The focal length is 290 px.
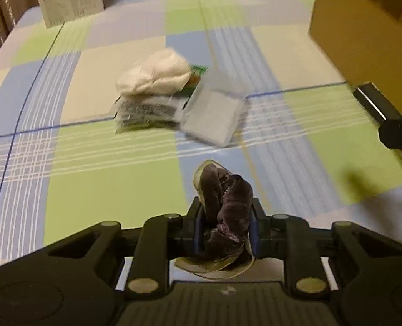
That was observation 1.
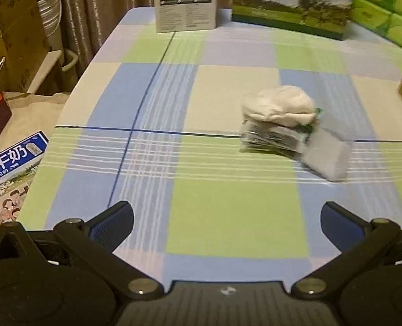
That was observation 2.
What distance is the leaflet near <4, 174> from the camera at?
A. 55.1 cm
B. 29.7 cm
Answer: A. 55.1 cm
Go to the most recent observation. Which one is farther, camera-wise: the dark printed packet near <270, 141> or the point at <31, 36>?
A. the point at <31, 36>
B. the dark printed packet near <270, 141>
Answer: A. the point at <31, 36>
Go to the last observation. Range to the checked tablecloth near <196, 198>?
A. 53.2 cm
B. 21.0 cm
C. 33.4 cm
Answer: C. 33.4 cm
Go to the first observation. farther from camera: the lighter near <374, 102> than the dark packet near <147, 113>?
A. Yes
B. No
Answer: B. No
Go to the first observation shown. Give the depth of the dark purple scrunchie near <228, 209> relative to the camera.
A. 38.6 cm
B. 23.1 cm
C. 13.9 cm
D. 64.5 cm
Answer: C. 13.9 cm
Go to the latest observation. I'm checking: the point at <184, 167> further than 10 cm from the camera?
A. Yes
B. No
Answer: A. Yes
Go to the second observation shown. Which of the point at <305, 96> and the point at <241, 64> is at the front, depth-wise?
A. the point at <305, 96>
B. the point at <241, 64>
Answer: A. the point at <305, 96>
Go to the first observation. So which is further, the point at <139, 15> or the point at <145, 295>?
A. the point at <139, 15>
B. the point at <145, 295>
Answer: A. the point at <139, 15>
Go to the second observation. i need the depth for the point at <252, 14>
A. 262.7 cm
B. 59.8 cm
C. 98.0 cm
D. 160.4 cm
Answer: B. 59.8 cm
